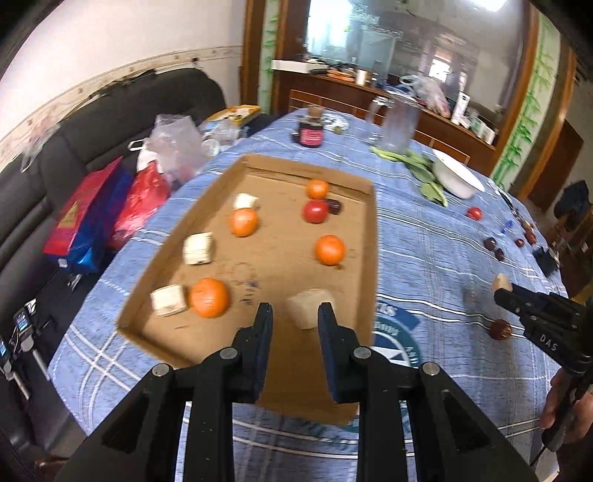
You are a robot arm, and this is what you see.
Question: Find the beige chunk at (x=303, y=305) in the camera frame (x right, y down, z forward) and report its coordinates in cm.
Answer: 0.7, 4.6, 18.1

